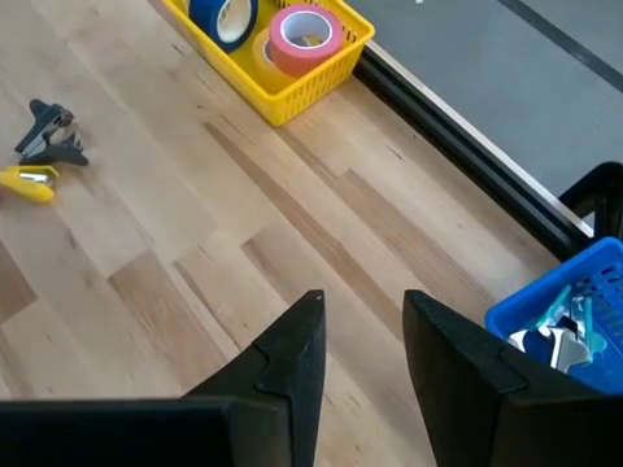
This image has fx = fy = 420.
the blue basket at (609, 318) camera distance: 11 inches
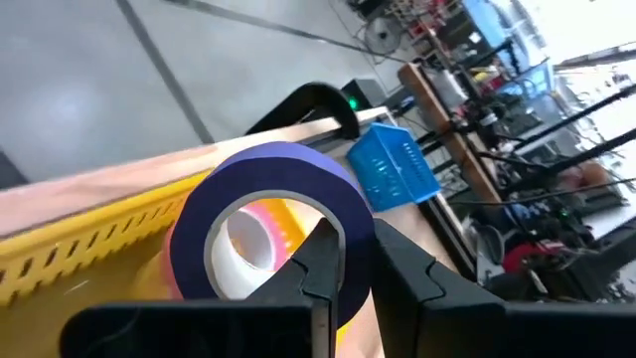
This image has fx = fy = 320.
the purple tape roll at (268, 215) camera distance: 7 inches
